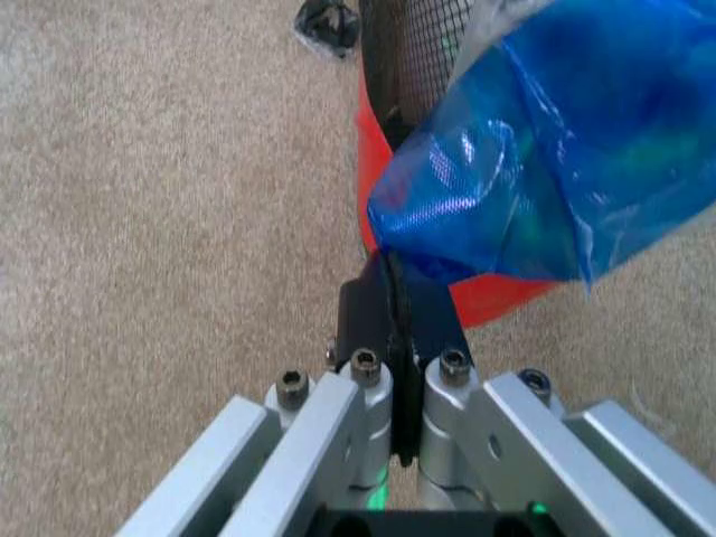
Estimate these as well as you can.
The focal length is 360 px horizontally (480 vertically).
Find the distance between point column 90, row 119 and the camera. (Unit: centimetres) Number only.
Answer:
36.4
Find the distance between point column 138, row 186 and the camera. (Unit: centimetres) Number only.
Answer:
34.9
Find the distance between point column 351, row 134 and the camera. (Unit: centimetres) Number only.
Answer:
38.1
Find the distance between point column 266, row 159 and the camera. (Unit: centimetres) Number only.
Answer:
36.6
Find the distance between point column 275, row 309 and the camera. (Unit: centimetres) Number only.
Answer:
32.8
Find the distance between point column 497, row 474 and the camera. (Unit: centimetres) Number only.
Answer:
7.4
